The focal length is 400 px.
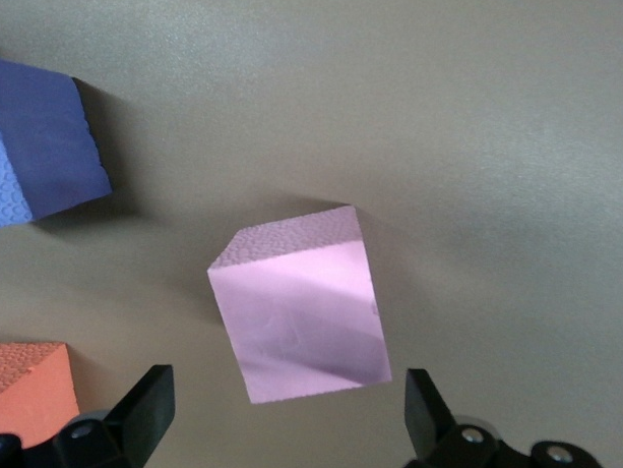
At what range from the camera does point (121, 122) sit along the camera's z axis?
0.19 meters

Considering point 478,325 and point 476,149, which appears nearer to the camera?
point 476,149

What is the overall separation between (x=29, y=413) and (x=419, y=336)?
21.2 centimetres

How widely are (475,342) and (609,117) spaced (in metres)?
0.13

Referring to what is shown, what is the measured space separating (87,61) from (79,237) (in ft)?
0.29

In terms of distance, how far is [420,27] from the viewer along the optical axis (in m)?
0.18

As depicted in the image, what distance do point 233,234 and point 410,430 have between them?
12.4cm

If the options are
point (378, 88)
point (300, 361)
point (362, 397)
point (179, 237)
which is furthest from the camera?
point (362, 397)

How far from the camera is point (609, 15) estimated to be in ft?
0.56

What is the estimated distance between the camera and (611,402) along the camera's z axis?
8.82 inches

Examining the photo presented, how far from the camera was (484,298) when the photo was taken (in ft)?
0.69

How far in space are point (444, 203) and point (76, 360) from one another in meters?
0.23

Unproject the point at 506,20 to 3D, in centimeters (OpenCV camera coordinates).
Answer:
(8.7, -9.5, 17.5)

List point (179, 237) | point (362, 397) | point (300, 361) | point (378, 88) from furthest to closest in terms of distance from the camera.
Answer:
point (362, 397) > point (179, 237) > point (378, 88) > point (300, 361)

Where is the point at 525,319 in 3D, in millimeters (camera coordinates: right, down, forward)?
(117, 47, 213)

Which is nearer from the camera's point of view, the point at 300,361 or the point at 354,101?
the point at 300,361

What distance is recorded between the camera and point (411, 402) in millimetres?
139

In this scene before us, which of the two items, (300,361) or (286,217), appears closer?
(300,361)

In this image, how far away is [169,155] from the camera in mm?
197

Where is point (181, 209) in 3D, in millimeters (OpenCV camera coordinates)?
(-67, -13, 204)

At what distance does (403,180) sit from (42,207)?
0.16 meters

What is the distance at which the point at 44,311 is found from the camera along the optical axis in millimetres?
225

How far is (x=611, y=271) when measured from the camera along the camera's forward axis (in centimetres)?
20.3
